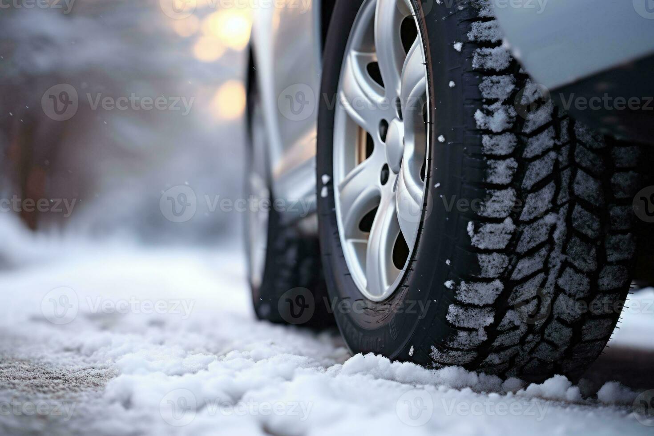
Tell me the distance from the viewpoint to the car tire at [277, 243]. From the viewpoint of this photo, the car tire at [277, 243] is 171.2 cm away.
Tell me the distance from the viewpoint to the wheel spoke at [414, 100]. From the viewpoint of this photo, the wheel spoke at [414, 100] is 113.1 cm away.
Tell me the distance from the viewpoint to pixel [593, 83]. From the viewpoint of this photo, pixel [593, 83] is 89.6 cm away.
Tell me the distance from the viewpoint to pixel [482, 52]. From the viewpoint of this photo, pixel [482, 52] is 100.8 cm away.
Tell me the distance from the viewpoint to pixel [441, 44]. From the viewpoint of this photo, pixel [441, 44] is 103.7 cm away.
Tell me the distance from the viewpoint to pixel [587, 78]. From the viewpoint of this photo, pixel [587, 78] is 89.8 cm away.
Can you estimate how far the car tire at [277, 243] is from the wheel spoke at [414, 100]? A straight line from the wheel spoke at [414, 100] to the car tire at [277, 243] would be 66.6 cm long.
